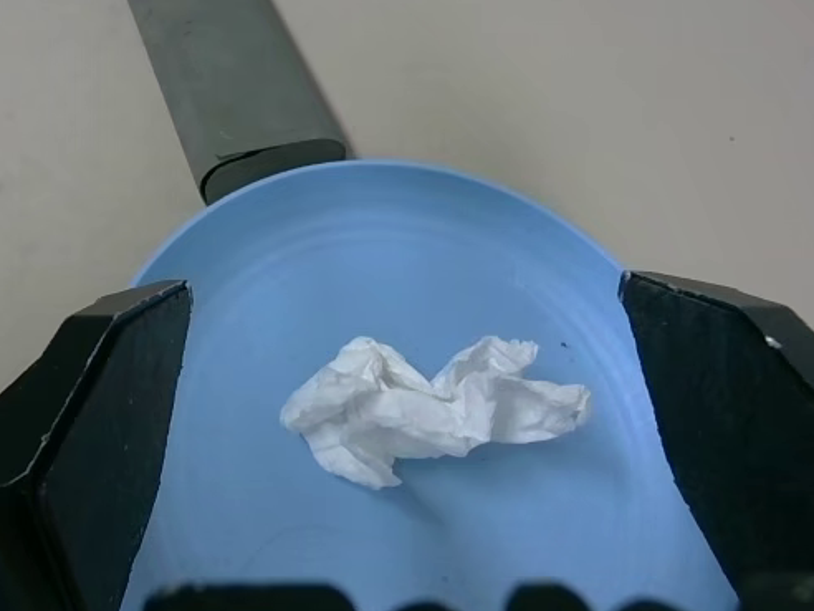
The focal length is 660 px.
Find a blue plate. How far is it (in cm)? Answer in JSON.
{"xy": [417, 257], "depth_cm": 22.9}
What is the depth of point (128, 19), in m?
0.288
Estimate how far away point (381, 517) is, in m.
0.181
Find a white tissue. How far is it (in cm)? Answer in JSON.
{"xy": [366, 413], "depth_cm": 18.3}
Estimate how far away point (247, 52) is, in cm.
26.1
